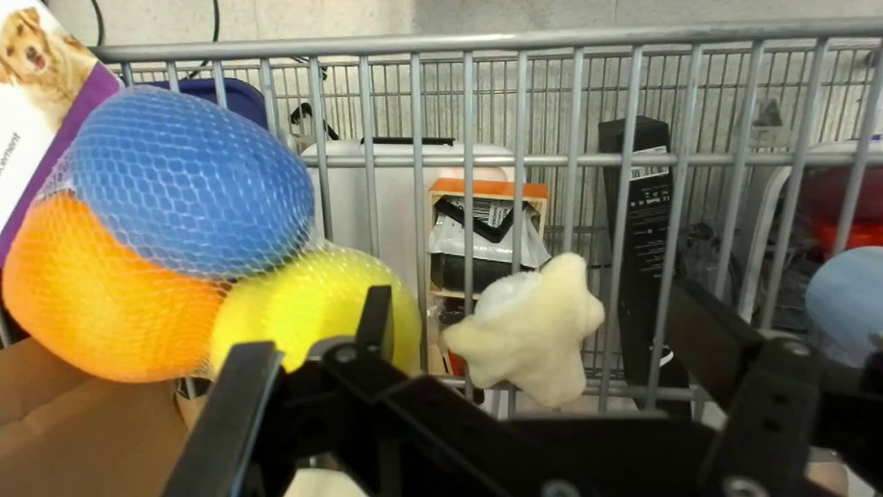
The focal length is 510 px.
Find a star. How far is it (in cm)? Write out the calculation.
Location: (538, 338)
Endpoints: (468, 368), (604, 313)
Size in pixels = √((604 - 468)² + (368 - 313)²) = 147 px
True size ≈ 5.8 cm
Depth = focal length × true size / size in pixels = 510 × 5.8 / 147 = 20.1 cm
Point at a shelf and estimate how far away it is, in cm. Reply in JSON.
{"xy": [483, 44], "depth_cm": 18.5}
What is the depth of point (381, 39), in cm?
19.1
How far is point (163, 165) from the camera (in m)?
0.158
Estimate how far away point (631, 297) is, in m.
0.725
